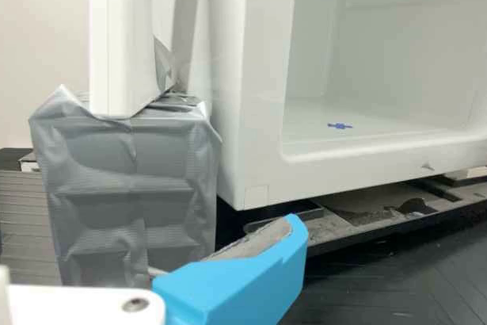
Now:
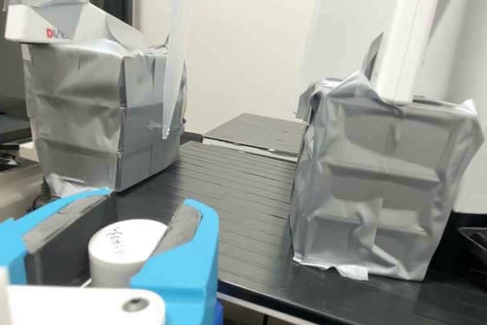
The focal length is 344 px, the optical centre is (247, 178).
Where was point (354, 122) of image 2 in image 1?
[78, 144]
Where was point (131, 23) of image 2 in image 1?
out of view
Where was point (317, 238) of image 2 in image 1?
[84, 277]
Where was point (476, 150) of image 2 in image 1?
[219, 151]
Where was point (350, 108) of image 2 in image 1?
[66, 129]
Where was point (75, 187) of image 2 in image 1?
out of view
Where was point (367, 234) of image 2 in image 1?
[138, 258]
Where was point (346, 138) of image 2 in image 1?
[76, 162]
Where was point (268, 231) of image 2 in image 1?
[50, 274]
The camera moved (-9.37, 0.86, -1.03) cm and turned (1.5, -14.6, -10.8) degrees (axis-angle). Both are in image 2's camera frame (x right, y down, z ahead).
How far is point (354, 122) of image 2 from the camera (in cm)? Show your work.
Match in image 1: (78, 144)
Lens distortion: small
With the camera's turn undone = (78, 144) rotated by (-1.5, 14.6, 10.8) degrees = (184, 135)
Parallax in x = 184 − 354 = -170 px
Pixels from centre = 184 − 247 = -63 px
Depth = (focal length × move right − pixels from centre × move ahead) ÷ parallax = (344 × (-9.37) − (-63) × (-1.03)) ÷ (-170) = (-3223.28 − 64.89) ÷ (-170) = -3288.17 ÷ (-170) = 19.3 cm
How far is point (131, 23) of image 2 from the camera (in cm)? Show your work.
Match in image 1: out of view, so can't triangulate
Estimated depth ≈ 120.6 cm
